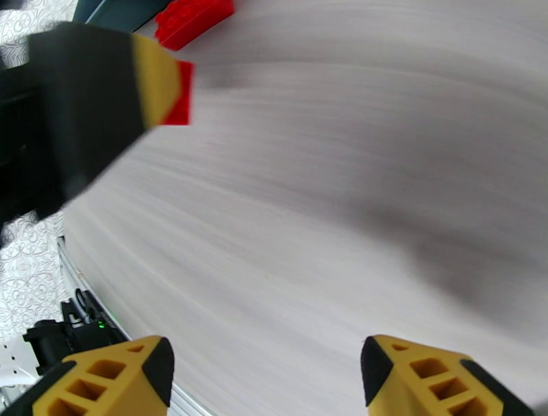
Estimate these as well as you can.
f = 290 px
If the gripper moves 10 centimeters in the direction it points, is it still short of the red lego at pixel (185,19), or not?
yes
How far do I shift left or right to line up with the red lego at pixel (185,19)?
Roughly 6 centimeters to the left.
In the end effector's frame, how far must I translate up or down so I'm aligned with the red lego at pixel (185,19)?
You'd move 13 centimeters up.
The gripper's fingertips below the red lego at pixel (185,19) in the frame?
Yes.
